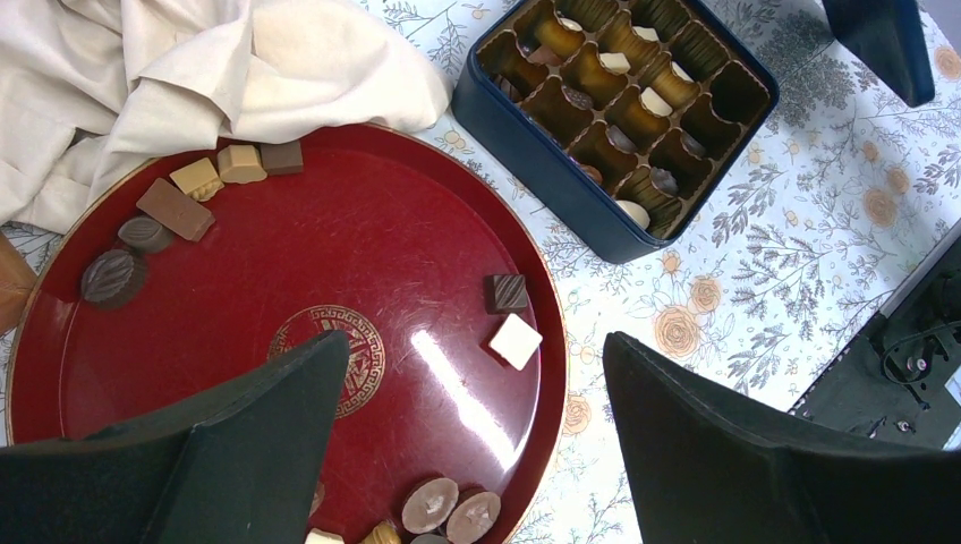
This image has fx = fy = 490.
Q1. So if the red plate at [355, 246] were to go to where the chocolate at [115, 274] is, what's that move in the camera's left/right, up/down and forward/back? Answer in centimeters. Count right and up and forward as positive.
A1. -11.9, -1.9, -5.1

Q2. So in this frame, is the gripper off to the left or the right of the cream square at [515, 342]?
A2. left

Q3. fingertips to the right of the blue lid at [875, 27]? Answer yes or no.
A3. no

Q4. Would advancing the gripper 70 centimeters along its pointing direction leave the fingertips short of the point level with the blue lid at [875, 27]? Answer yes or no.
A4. no

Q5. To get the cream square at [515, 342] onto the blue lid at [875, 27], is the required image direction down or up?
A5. up

